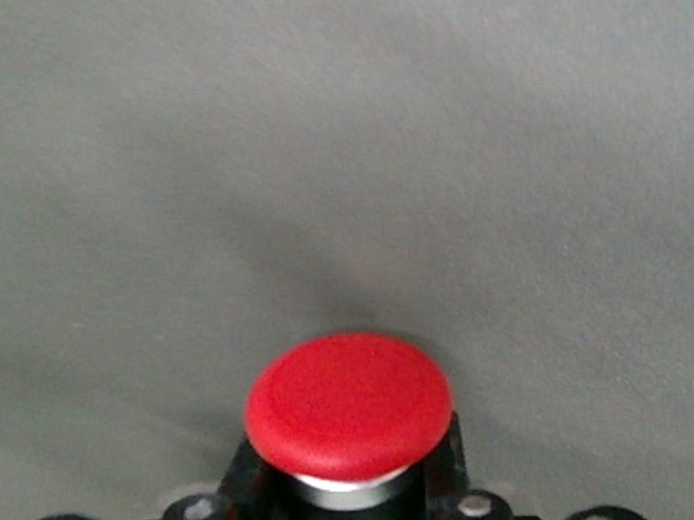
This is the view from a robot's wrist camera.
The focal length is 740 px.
Is pixel [503, 14] more remote from the camera than pixel [23, 382]? Return a boolean.

False

Measured from the camera, is pixel [87, 377] farther than pixel [38, 108]? Return a boolean.

True

What distance is pixel [282, 415] from the camera at?

About 138 millimeters.

Calculate the distance from pixel [509, 331] to pixel [12, 407].

About 121 millimeters.

dist pixel [503, 14] to pixel [38, 108]?

About 95 millimeters.

For this image, determine the depth of pixel [12, 407].

About 186 millimeters.

please estimate depth for pixel [509, 331]

About 159 millimeters.

